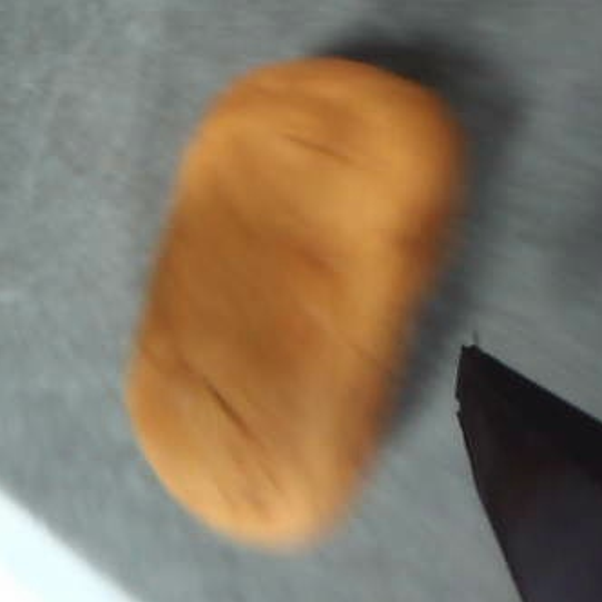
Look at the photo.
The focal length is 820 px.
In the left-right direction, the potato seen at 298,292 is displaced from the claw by 14 mm to the right.
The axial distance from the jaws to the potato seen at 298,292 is 11 mm.
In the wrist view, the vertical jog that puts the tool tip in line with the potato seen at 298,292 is 9 mm up.
